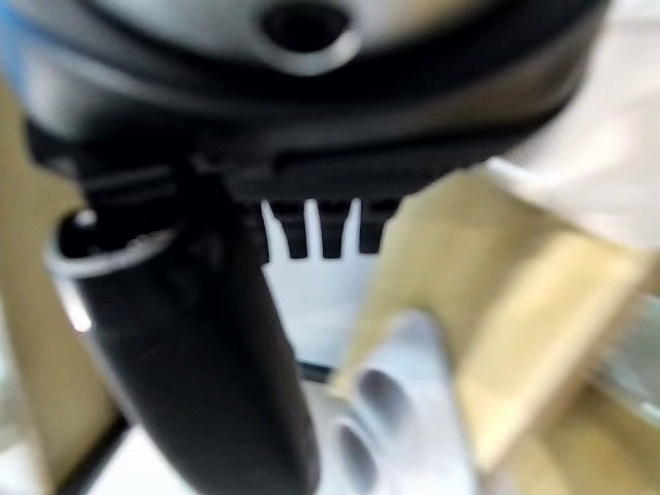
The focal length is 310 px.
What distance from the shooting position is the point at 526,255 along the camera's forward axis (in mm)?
211

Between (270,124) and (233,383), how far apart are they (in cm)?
5.3

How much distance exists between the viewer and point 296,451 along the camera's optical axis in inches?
3.42

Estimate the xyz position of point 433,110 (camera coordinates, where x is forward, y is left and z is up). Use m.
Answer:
(0.051, -0.017, 0.024)

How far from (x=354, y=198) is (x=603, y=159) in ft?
0.429

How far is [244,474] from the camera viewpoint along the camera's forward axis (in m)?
0.082

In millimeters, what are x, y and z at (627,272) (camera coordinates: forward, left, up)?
(144, -137, -7)

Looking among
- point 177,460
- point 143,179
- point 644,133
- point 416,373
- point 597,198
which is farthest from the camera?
point 416,373

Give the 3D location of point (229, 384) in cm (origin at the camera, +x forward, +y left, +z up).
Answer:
(6.7, 2.2, -2.7)

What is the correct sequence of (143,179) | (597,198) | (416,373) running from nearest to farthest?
1. (143,179)
2. (597,198)
3. (416,373)

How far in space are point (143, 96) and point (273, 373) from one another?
6.1cm

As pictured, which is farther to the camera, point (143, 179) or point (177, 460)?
point (177, 460)

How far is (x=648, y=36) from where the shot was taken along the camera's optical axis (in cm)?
11.7

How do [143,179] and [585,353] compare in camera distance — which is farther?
[585,353]

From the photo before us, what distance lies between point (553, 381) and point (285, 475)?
0.161 m

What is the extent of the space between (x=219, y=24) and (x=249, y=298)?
4.7 centimetres

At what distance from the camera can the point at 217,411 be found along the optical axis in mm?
69

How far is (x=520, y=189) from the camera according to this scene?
19.1 cm

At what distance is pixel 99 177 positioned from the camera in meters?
0.051

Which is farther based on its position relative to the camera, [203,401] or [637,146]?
[637,146]

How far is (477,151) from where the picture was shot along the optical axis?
0.199 ft

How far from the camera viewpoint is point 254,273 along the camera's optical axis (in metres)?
0.068

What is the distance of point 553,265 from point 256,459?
0.609 ft
